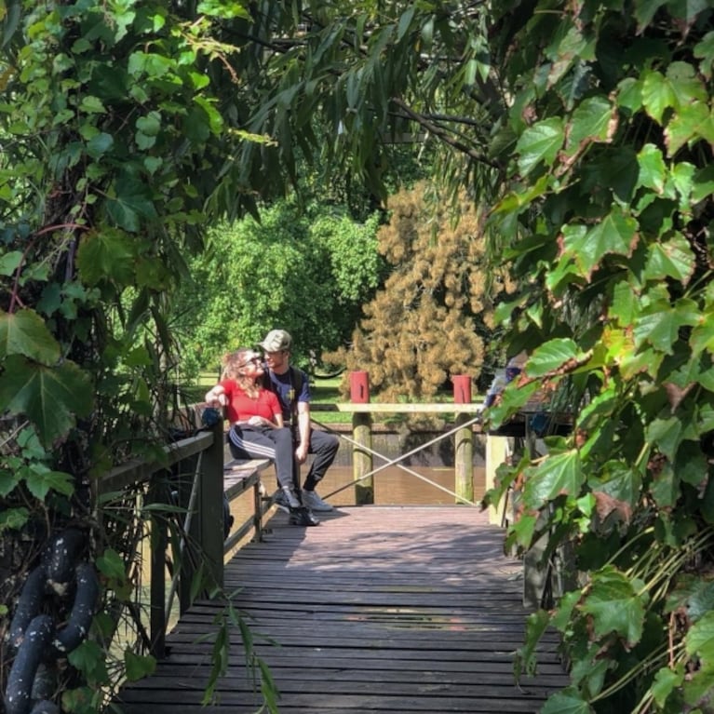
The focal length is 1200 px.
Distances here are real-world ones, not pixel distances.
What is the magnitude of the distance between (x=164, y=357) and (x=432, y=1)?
45.5 inches

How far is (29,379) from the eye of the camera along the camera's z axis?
1.87 meters

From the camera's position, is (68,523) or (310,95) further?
(310,95)

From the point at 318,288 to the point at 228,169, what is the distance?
2020cm

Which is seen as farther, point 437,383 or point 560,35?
point 437,383

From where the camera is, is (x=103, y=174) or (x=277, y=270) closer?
(x=103, y=174)

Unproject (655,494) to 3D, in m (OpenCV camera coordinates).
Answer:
(0.45, 0.21, 1.81)

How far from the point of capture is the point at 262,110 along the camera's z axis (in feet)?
10.4

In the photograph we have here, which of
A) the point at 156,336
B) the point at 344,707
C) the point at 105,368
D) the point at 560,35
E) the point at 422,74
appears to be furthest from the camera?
the point at 422,74

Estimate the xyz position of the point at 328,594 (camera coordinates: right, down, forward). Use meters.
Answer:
(-0.14, 1.13, 5.70)

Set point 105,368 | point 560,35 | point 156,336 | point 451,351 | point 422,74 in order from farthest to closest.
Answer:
point 451,351 → point 422,74 → point 156,336 → point 105,368 → point 560,35

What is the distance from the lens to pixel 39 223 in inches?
87.0

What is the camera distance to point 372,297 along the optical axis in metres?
24.1

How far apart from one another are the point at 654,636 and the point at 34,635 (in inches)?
38.4

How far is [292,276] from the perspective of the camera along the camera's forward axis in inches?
898

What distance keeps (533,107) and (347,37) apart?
2487 millimetres

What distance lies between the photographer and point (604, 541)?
2.08 metres

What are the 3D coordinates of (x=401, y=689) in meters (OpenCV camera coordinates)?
(0.15, 1.13, 4.07)

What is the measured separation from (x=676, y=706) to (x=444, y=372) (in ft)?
63.6

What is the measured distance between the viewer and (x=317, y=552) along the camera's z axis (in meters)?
7.02

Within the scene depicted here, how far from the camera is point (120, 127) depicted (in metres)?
2.27

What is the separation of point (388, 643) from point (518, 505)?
279 centimetres

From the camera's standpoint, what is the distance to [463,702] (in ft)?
12.8
